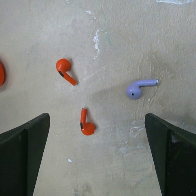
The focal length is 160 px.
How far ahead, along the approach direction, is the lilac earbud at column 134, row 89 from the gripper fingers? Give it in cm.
2.6 cm
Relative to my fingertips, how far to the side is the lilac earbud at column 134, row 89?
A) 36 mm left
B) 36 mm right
B
